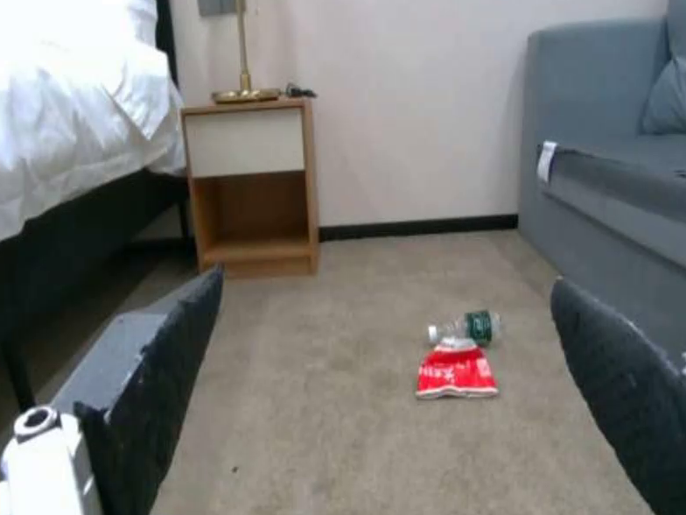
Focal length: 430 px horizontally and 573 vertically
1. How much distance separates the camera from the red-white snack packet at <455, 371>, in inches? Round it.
Maybe 36 in.
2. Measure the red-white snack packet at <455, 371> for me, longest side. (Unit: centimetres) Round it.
I make the red-white snack packet at <455, 371> about 15 cm.
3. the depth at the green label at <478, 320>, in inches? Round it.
Maybe 41 in.
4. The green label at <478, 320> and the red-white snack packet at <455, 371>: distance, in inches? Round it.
My estimate is 6 in.
